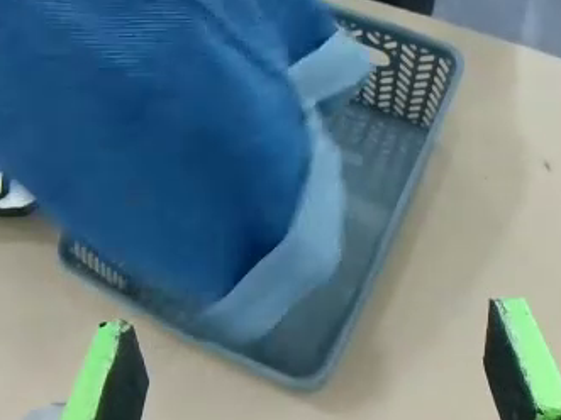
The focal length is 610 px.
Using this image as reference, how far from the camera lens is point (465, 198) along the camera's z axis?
22.26 inches

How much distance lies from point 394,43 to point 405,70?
1.30 inches

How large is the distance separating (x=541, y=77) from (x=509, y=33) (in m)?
1.244

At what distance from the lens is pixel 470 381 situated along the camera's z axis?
0.496 m

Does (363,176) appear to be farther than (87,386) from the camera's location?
Yes

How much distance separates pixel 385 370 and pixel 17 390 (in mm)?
337

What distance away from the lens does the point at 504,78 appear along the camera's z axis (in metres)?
0.617

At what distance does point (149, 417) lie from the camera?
20.10 inches

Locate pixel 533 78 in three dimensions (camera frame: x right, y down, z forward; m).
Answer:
(0.269, -0.140, 0.613)

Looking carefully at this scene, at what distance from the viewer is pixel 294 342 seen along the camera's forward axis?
1.710 feet

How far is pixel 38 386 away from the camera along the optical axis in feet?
1.737

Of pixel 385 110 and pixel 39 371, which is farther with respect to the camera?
pixel 385 110

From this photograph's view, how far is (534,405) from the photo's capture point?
0.100m

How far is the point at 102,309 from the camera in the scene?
0.555 metres

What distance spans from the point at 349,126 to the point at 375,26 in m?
0.123

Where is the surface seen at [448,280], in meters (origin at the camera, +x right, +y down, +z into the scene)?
(0.148, 0.064, 0.535)

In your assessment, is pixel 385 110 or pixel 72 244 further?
pixel 385 110
